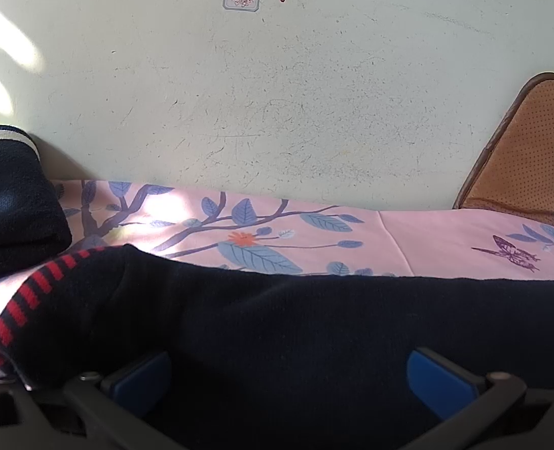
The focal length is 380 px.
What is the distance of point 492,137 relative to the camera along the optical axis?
0.402 m

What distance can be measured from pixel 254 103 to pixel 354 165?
0.131m

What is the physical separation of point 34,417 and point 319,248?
0.937 feet

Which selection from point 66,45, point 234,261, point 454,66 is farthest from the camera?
point 454,66

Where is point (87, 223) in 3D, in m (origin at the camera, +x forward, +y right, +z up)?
(0.333, -0.183, 0.005)

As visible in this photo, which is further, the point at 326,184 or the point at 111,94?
the point at 326,184

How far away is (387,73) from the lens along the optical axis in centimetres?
37.1

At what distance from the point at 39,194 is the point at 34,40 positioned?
0.198m

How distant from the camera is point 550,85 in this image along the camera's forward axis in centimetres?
36.2

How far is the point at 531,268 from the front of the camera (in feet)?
1.021

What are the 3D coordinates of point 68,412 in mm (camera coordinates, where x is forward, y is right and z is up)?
(79, -55, -47)

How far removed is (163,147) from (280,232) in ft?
0.533

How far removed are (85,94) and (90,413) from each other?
0.381 m

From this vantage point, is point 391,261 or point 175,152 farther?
point 175,152

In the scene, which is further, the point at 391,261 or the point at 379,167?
the point at 379,167

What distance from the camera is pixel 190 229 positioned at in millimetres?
345

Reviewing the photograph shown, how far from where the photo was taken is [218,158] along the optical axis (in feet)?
1.330

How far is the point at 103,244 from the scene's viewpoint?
30.4 centimetres

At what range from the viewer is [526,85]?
0.367 m

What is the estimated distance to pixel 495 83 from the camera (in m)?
0.375

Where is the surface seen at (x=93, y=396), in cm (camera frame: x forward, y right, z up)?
(8.0, -4.7, -4.2)

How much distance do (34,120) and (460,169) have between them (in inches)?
20.16

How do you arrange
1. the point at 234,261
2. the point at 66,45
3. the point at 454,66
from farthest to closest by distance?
the point at 454,66
the point at 66,45
the point at 234,261
